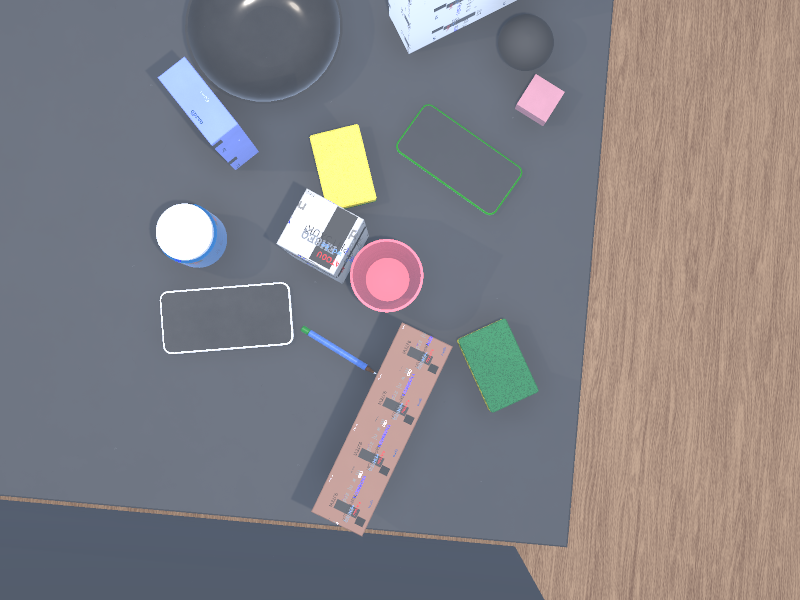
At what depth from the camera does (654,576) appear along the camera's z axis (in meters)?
2.158

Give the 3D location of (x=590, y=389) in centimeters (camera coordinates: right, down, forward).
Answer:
(33.8, 15.9, 217.0)

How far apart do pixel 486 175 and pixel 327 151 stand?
19.4cm

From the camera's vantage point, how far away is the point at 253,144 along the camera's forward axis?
1434 millimetres

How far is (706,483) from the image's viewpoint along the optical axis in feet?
7.099

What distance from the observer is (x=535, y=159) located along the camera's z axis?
148.8 cm

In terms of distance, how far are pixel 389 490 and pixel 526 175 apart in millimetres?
416

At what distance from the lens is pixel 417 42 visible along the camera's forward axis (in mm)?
1456

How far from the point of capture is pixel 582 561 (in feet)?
7.084

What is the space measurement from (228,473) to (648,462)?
94.9cm

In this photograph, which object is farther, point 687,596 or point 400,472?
point 687,596

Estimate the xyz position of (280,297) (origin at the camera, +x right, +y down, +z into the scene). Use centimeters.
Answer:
(-14.4, -0.3, 147.4)

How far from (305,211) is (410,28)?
25.3 cm

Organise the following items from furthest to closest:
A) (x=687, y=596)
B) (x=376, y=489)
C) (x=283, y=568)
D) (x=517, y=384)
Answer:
1. (x=687, y=596)
2. (x=283, y=568)
3. (x=517, y=384)
4. (x=376, y=489)

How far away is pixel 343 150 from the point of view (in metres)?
1.464

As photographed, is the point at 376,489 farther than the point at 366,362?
No

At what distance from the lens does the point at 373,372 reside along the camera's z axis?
147.4 cm
